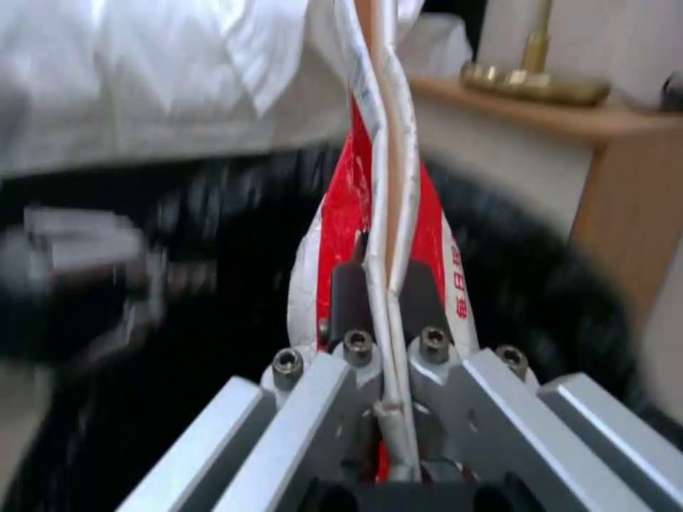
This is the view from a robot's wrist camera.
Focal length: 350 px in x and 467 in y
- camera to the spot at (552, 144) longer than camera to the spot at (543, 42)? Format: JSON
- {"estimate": false}
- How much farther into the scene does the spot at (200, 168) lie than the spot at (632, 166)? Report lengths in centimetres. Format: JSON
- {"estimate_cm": 16.3}
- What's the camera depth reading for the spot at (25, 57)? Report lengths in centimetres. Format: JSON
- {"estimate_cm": 48.8}
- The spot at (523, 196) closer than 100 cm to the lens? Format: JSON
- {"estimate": true}
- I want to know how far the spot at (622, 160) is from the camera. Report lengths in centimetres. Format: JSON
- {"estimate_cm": 43.4}
